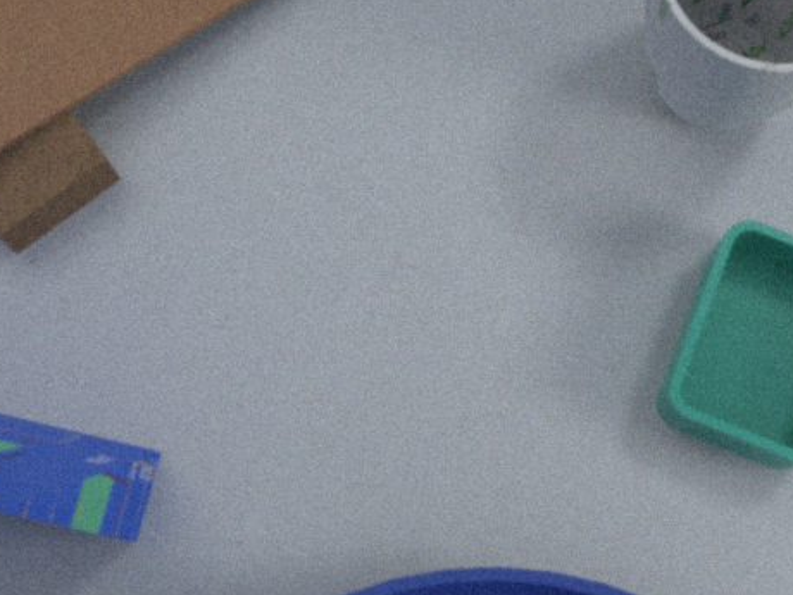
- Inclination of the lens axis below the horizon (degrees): 77
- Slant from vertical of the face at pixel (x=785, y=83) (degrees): 2
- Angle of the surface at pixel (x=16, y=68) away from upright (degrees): 81
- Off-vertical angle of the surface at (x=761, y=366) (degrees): 90
